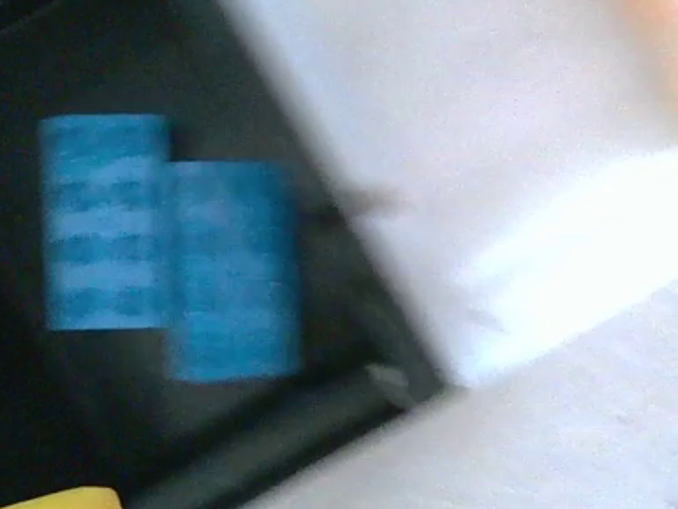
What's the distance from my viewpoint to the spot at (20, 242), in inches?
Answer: 9.2
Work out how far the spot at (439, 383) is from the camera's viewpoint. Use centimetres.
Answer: 18.1
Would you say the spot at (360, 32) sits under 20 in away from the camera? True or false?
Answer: true
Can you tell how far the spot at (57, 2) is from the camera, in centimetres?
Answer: 23.2
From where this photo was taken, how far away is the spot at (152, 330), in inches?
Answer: 9.1
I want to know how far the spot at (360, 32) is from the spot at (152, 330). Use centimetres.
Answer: 11.8
